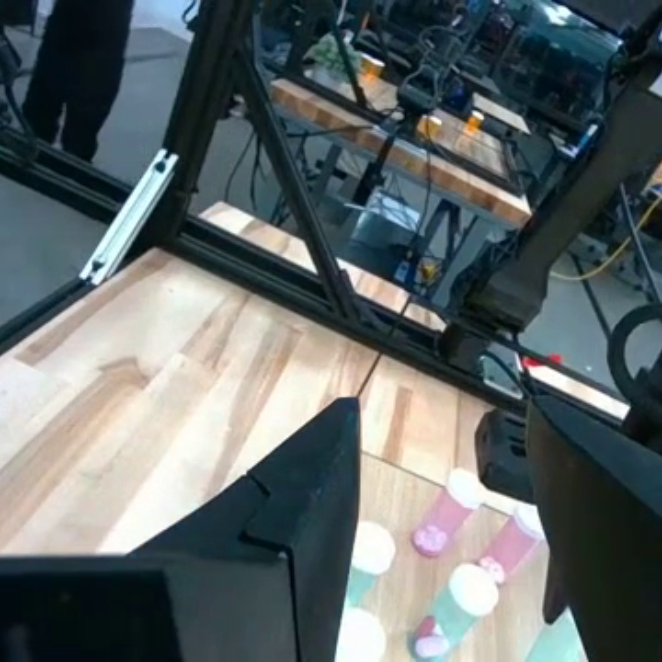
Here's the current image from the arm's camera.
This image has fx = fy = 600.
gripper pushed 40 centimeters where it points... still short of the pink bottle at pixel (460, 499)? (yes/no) no
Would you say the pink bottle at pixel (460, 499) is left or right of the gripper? With respect to the fingers, the pink bottle at pixel (460, 499) is located on the right.
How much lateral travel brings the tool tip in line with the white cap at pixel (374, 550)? The left/right displacement of the white cap at pixel (374, 550) relative to the tool tip is 2.4 centimeters left.
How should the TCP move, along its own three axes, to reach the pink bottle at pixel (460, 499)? Measured from the fingertips in the gripper frame, the pink bottle at pixel (460, 499) lies 2.6 centimeters right, 17.7 centimeters down and 21.7 centimeters forward.
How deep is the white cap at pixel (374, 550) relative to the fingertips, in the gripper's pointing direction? The forward offset of the white cap at pixel (374, 550) from the gripper's fingertips along the gripper's pointing direction is 14.8 centimeters.
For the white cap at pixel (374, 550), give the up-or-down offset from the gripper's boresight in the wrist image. In the tool frame, the up-or-down offset from the tool line to the white cap at pixel (374, 550) is 15.7 centimeters down.
